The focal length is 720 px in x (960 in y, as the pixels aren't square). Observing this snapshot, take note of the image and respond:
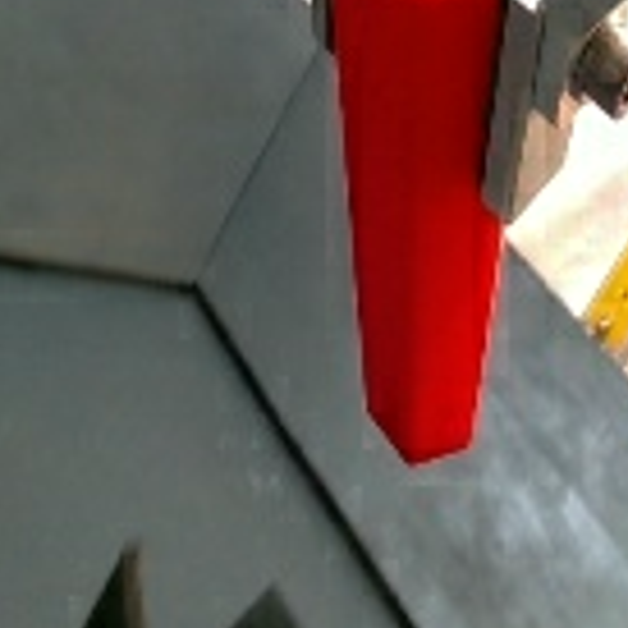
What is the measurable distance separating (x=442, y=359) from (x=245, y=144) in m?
0.388

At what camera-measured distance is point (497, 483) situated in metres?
0.442

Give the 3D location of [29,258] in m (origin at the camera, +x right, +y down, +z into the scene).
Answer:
(-0.158, -0.024, 0.417)

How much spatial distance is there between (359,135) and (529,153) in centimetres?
3.8

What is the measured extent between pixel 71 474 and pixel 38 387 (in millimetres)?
44

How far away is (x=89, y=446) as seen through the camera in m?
0.359

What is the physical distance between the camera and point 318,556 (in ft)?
1.359

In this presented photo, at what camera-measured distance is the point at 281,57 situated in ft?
1.929

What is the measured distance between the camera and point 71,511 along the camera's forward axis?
326 mm

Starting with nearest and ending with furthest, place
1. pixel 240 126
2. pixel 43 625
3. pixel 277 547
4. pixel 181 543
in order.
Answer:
pixel 43 625 → pixel 181 543 → pixel 277 547 → pixel 240 126

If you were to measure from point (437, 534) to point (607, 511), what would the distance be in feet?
0.349

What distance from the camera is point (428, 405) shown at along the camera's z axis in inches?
8.19

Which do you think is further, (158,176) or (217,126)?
(217,126)

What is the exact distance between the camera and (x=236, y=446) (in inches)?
17.05

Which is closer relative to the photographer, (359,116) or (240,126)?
(359,116)

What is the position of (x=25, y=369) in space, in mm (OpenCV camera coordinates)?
(-139, 19, 366)

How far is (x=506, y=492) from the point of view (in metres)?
0.439

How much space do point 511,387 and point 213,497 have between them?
0.665 ft

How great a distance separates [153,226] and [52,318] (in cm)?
9.8

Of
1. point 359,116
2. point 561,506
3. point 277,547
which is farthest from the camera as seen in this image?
point 561,506

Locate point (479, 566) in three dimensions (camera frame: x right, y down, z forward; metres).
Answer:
(0.097, 0.110, 0.420)

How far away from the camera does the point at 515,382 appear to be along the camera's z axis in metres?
0.473

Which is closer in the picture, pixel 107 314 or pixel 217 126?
pixel 107 314
